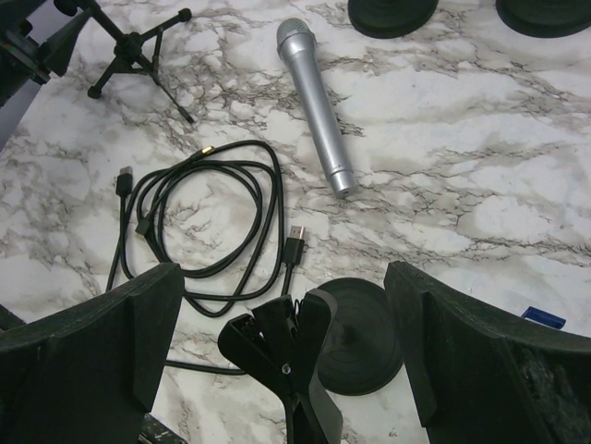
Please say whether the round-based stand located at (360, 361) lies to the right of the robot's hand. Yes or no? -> Yes
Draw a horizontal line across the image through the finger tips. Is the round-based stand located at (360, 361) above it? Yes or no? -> No
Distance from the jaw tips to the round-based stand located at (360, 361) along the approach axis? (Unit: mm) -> Approximately 37 millimeters
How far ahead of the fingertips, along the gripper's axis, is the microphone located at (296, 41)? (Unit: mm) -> Approximately 356 millimeters
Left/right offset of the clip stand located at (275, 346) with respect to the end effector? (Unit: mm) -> 3 millimeters left
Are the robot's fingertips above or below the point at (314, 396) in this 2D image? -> Above
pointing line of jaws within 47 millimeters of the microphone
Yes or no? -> No
